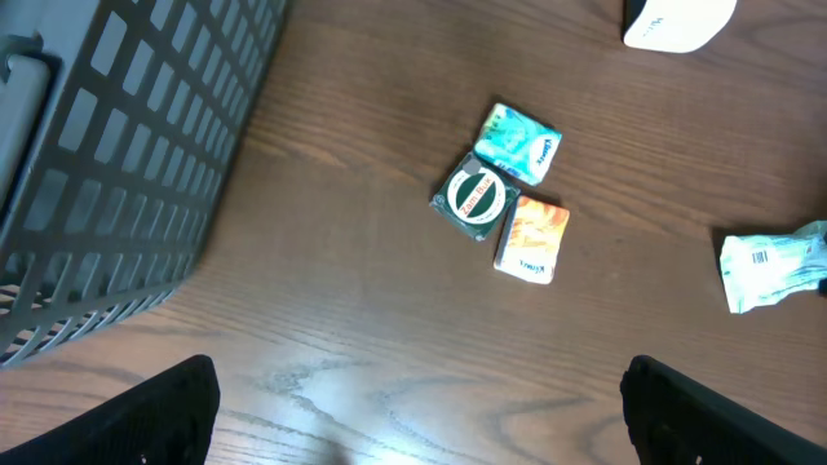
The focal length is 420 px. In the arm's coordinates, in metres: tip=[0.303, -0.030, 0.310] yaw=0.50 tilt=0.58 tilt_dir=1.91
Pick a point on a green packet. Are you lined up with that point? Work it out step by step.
Green packet: at (474, 198)
Spot straight below the gripper: (381, 303)
Offset right in the picture ≈ 0.086 m
Offset up in the picture ≈ 0.101 m
Picture right, in the arm's axes = (cos(yaw), sin(yaw)) = (cos(0.50), sin(0.50)) = (0.878, 0.479)
Picture up, in the arm's axes = (-sin(yaw), cos(yaw)) = (-0.479, 0.878)
Move = offset right · picture right + offset up · picture up = 0.086 · (0.878, 0.479) + 0.101 · (-0.479, 0.878) = (0.027, 0.130) m
Goal = tip + move = (0.303, -0.030) + (0.027, 0.130) = (0.330, 0.100) m
Length of the move = √(0.027² + 0.130²) = 0.133 m
Lined up (within 0.02 m)? 0.133 ≥ 0.02, so no
